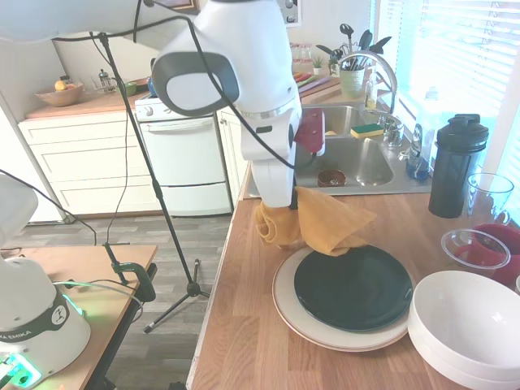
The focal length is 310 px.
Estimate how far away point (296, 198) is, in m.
0.55
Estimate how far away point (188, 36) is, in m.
0.36
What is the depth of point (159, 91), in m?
0.39
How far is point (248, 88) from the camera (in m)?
0.39
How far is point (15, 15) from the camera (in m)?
0.34
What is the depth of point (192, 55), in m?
0.36
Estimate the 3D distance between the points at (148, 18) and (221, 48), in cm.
16.0
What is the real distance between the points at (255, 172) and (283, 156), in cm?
4.4
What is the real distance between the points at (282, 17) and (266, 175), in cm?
18.5
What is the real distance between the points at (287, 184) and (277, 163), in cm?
3.2
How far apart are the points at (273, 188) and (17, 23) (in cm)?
34.8
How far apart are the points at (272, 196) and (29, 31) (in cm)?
34.8
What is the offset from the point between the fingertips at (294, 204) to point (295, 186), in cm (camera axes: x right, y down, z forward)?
-0.3, -3.2, -3.9
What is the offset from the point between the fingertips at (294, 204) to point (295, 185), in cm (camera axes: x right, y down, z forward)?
-0.3, -3.3, -3.8
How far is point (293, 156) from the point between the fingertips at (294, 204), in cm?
11.0
